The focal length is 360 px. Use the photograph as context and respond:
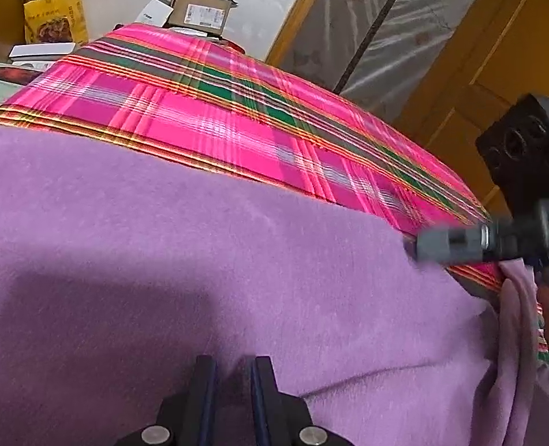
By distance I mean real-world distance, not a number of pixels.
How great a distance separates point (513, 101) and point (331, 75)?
3.034 ft

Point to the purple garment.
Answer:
(64, 244)

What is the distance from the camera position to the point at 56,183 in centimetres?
12.3

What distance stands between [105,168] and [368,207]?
0.772 ft

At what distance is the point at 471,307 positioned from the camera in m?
0.227

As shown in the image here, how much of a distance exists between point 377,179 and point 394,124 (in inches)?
66.42

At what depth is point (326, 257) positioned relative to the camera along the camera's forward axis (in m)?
0.173

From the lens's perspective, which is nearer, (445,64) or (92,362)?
(92,362)

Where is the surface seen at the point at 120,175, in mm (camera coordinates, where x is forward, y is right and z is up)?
(143, -66, 22)

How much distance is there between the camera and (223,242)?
15.2cm

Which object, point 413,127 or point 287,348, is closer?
point 287,348

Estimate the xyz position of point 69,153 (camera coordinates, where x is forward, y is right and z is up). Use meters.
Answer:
(0.133, -0.087, 0.033)

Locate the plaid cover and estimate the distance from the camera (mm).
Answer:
[237,123], 314 mm

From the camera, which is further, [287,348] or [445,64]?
[445,64]

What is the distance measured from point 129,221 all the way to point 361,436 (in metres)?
0.132

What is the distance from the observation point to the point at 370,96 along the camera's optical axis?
5.904ft

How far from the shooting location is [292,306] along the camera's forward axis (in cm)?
15.2

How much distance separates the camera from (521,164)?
0.647 ft

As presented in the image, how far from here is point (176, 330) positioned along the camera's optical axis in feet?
0.394
